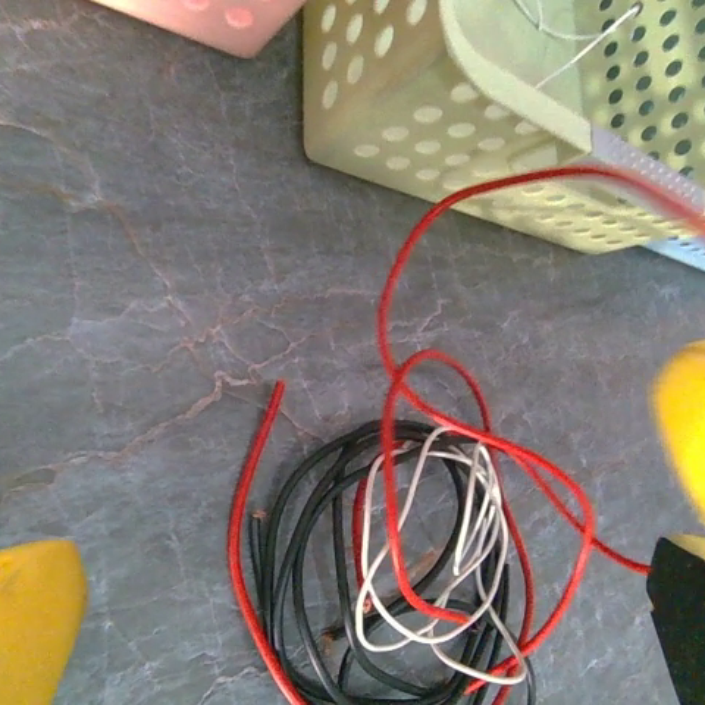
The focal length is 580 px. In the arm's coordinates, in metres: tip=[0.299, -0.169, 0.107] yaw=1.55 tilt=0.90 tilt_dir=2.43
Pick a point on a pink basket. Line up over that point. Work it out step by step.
Pink basket: at (237, 28)
Going straight down, the gripper lands at: (162, 526)
Offset right in the image ≈ 0.009 m
Offset up in the image ≈ 0.157 m
Image right, in the arm's axes = (cos(yaw), sin(yaw)) = (cos(1.55), sin(1.55)) = (0.021, 1.000)
Image up, in the arm's axes = (-sin(yaw), cos(yaw)) = (-1.000, 0.021)
Move = offset right × image right + offset up × image up = 0.009 × (0.021, 1.000) + 0.157 × (-1.000, 0.021) = (-0.157, 0.012) m
Goal = tip + move = (0.299, -0.169) + (-0.157, 0.012) = (0.142, -0.157) m
Distance to move = √((-0.157)² + 0.012²) = 0.157 m
Lined up already (within 0.02 m)? 0.157 ≥ 0.02, so no
